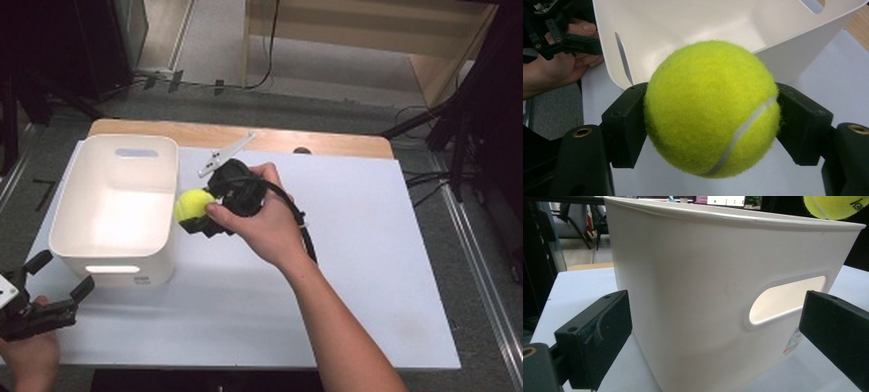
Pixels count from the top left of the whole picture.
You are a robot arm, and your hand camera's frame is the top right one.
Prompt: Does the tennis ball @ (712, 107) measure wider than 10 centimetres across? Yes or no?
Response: No.

